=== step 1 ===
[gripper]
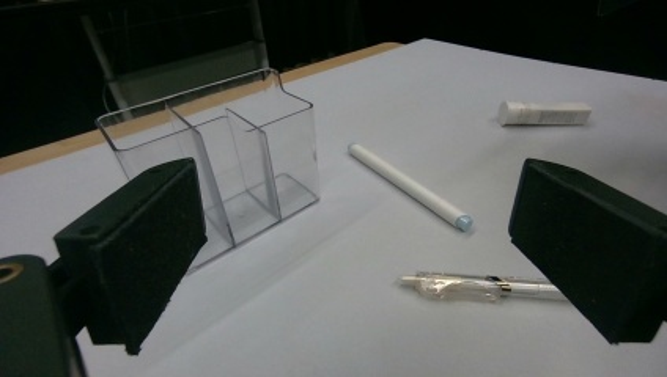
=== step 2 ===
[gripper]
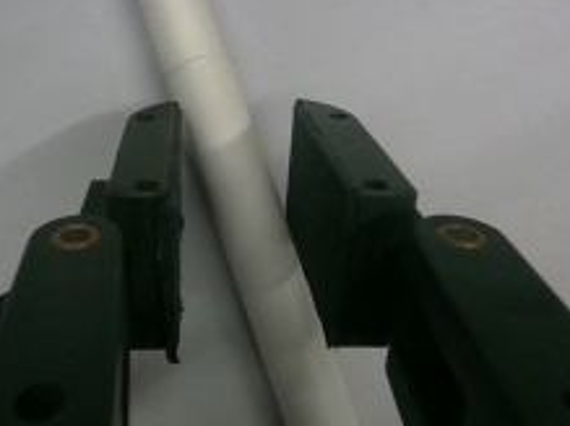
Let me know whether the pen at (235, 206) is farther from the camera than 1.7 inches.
Yep

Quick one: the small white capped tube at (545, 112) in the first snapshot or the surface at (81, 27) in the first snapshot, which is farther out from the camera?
The surface at (81, 27) in the first snapshot

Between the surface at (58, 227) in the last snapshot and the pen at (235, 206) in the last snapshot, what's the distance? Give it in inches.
1.5 inches

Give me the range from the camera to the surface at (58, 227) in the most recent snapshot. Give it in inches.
2.7 inches

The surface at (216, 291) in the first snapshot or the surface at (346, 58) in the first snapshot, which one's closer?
The surface at (216, 291) in the first snapshot

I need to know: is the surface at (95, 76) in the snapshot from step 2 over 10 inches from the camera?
Nope

